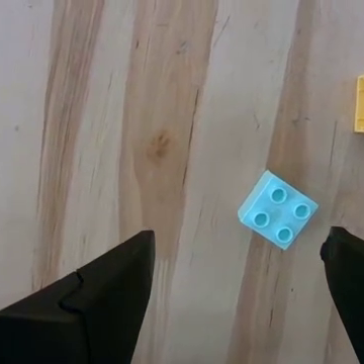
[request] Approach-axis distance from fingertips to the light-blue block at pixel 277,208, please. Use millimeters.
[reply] Approx. 68 mm
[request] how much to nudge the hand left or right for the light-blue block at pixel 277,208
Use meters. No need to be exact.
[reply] Right by 0.03 m
